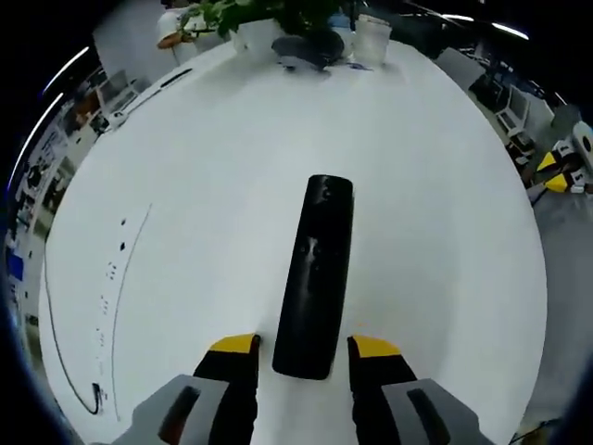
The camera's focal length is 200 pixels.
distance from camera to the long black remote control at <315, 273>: 0.12 m.
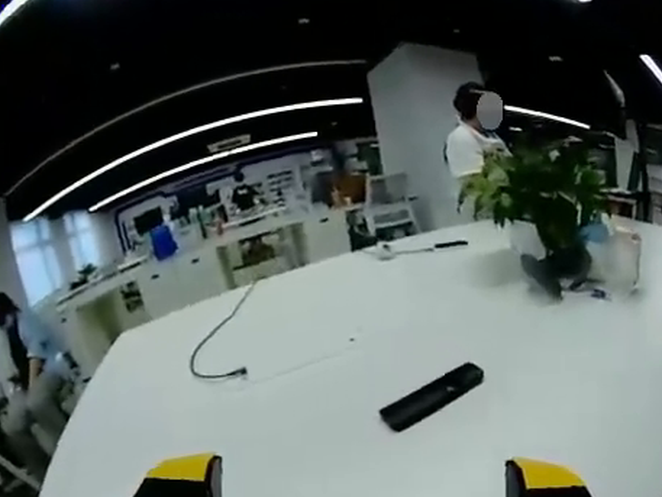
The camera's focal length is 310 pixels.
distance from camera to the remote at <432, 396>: 0.33 m.
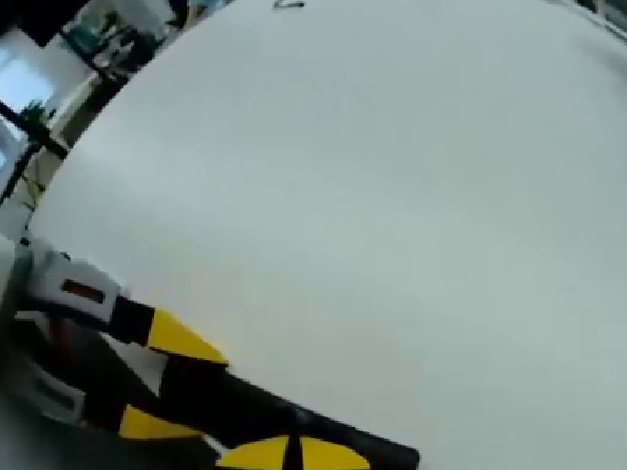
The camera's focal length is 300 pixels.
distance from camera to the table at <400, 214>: 0.17 m.
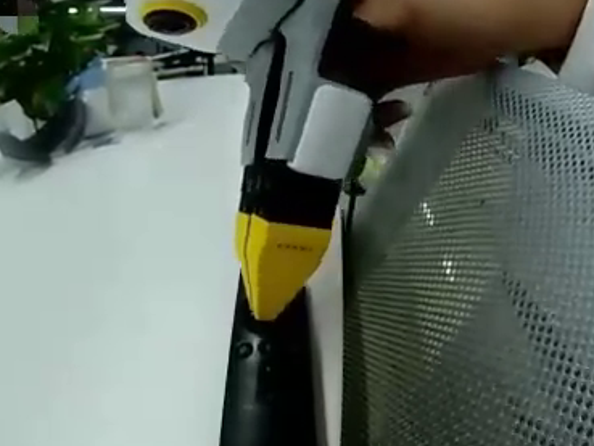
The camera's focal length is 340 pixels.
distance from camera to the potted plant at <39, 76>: 0.43 m.
